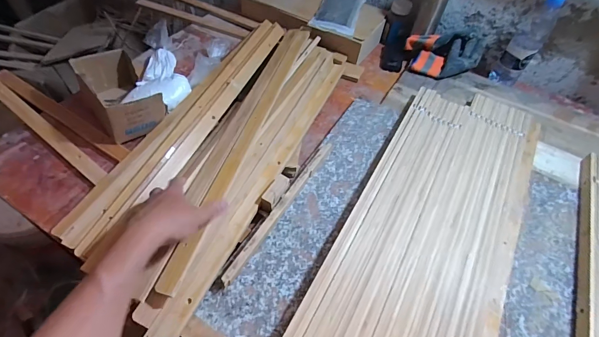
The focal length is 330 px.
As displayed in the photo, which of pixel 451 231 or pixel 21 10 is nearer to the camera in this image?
pixel 451 231

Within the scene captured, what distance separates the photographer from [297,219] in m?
0.568

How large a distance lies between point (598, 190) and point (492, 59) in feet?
1.351

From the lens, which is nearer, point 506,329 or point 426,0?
point 506,329

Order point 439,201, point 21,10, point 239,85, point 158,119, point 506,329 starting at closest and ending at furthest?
point 506,329 < point 439,201 < point 158,119 < point 239,85 < point 21,10

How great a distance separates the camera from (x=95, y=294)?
0.311 m

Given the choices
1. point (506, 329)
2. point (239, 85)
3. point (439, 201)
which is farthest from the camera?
point (239, 85)

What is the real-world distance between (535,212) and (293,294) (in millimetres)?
465

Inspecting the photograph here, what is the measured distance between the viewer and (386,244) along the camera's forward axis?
0.513m

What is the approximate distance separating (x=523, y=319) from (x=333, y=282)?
0.290 m

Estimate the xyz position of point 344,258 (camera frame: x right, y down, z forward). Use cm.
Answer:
(6.5, 13.3, 49.1)

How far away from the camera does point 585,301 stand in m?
0.494

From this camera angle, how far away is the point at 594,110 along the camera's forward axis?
32.14 inches

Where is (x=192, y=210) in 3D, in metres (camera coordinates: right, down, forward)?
(-0.145, 0.056, 0.444)

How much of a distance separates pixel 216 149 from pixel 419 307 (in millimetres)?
410

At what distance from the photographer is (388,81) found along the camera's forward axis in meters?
0.828

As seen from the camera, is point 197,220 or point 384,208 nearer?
point 197,220

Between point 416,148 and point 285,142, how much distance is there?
251 mm

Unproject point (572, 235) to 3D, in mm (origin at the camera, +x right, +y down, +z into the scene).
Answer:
(471, 116, 586)

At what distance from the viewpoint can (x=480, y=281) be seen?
0.503m

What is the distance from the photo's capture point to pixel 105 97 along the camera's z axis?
702 millimetres

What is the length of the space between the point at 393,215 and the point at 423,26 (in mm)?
562

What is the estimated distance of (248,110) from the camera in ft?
2.120
